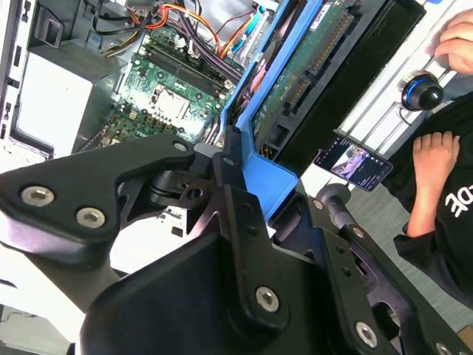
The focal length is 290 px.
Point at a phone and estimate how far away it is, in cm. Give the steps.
Pixel: (349, 160)
Endpoints: (345, 180), (362, 147)
Size in pixels = √((362 - 345)² + (180 - 147)²) = 37 px
Physical size ≈ 7.8 cm
Depth = focal length × physical size / size in pixels = 290 × 7.8 / 37 = 61.1 cm
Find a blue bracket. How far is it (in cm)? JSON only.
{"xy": [268, 180], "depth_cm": 12.9}
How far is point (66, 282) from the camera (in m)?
0.06
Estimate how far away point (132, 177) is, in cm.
8.7
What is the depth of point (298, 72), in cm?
12.4
